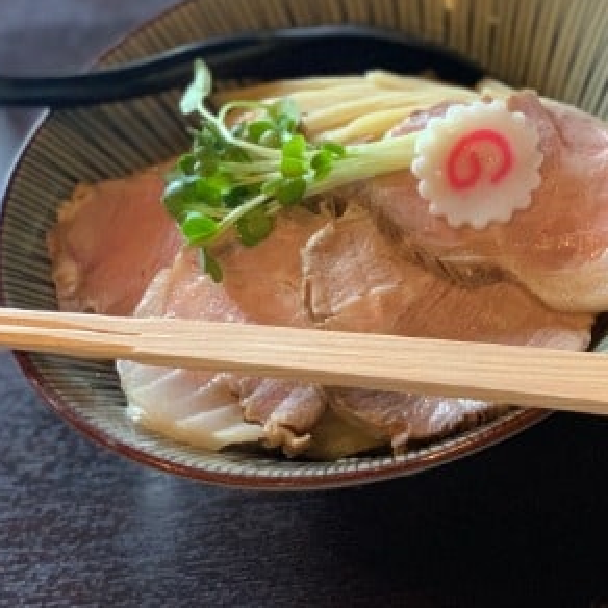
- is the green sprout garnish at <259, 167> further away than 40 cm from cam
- Yep
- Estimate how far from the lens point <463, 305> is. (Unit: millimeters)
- 642 mm
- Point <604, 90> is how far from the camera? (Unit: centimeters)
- 71.2 cm
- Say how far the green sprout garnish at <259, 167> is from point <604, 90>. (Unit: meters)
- 0.113 m
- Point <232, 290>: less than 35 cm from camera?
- Nope
